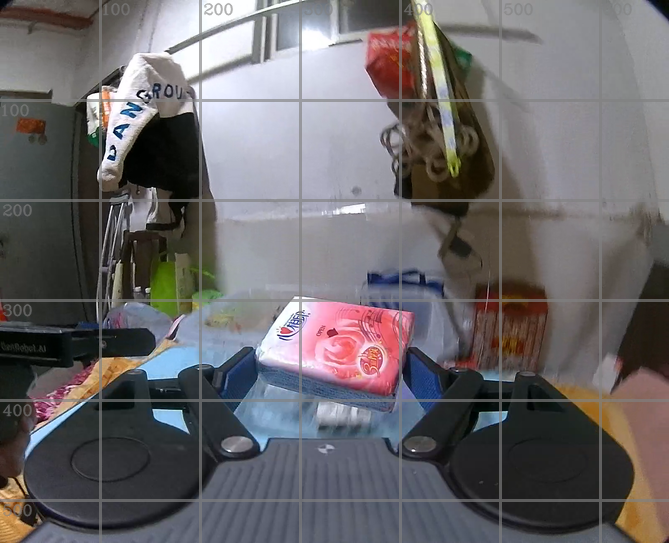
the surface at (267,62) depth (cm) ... 104
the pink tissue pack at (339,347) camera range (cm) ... 13
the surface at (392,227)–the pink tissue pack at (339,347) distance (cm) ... 94
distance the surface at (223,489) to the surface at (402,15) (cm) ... 141
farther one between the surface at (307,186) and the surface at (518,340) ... surface at (307,186)
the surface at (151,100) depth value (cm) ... 88
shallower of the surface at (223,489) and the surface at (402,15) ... surface at (223,489)
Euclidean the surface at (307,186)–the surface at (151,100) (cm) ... 71
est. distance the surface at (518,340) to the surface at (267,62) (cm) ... 142
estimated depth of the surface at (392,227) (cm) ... 102
